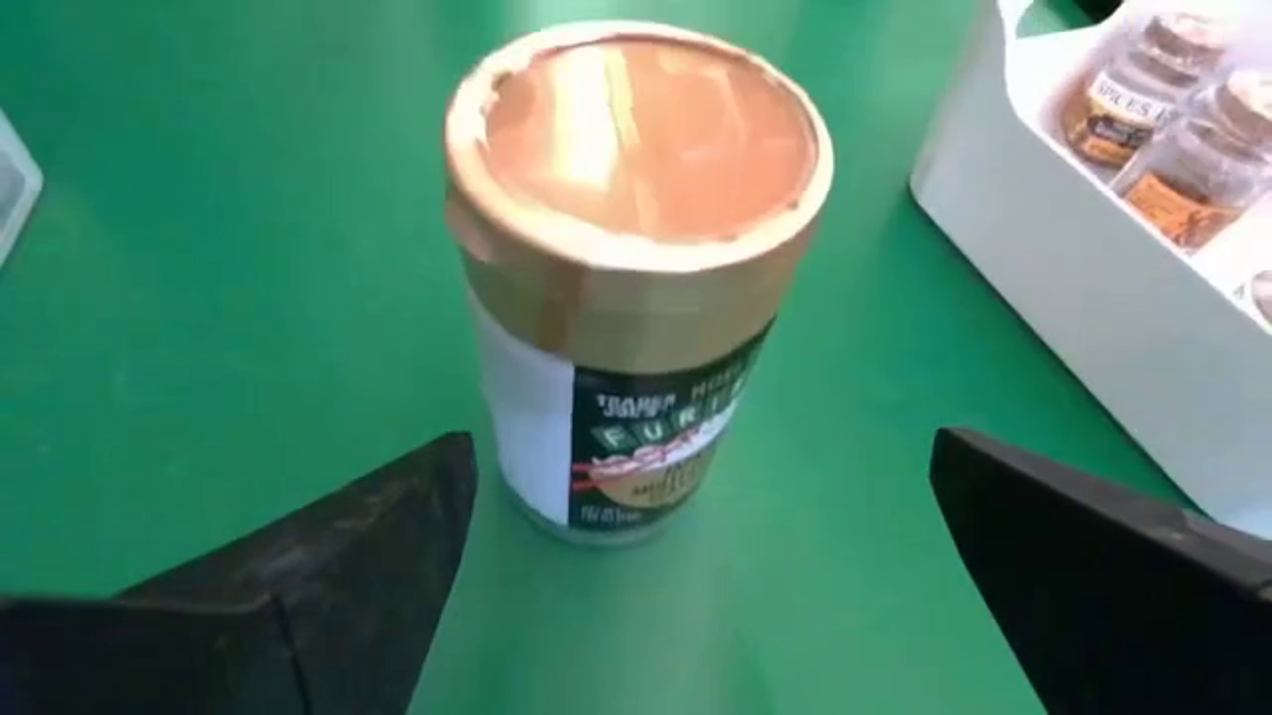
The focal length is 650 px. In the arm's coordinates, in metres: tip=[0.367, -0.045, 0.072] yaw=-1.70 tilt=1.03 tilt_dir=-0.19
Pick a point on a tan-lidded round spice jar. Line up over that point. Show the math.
Tan-lidded round spice jar: at (635, 259)
Spot straight below the gripper: (648, 604)
Error right in the picture ≈ -0.014 m
Error up in the picture ≈ 0.007 m
Picture right, in the arm's axes = (cos(yaw), sin(yaw)) = (cos(-1.70), sin(-1.70)) = (-0.129, -0.992)
Picture up, in the arm's axes = (-sin(yaw), cos(yaw)) = (0.992, -0.129)
Move = error right × picture right + error up × picture up = -0.014 × (-0.129, -0.992) + 0.007 × (0.992, -0.129) = (0.009, 0.013) m
Target = tip + move = (0.367, -0.045) + (0.009, 0.013) = (0.376, -0.032) m
Distance to move = √(0.009² + 0.013²) = 0.016 m
Lined up to begin with (within 0.02 m)? 0.016 < 0.02, so yes
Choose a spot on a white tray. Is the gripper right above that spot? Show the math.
White tray: at (1113, 279)
Spot straight below the gripper: (648, 604)
Error right in the picture ≈ 0.136 m
Error up in the picture ≈ 0.086 m
Picture right, in the arm's axes = (cos(yaw), sin(yaw)) = (cos(-1.70), sin(-1.70)) = (-0.129, -0.992)
Picture up, in the arm's axes = (-sin(yaw), cos(yaw)) = (0.992, -0.129)
Move = error right × picture right + error up × picture up = 0.136 × (-0.129, -0.992) + 0.086 × (0.992, -0.129) = (0.068, -0.146) m
Target = tip + move = (0.367, -0.045) + (0.068, -0.146) = (0.435, -0.191) m
Distance to move = √(0.068² + (-0.146)²) = 0.161 m
Lined up (within 0.02 m)? 0.161 ≥ 0.02, so no
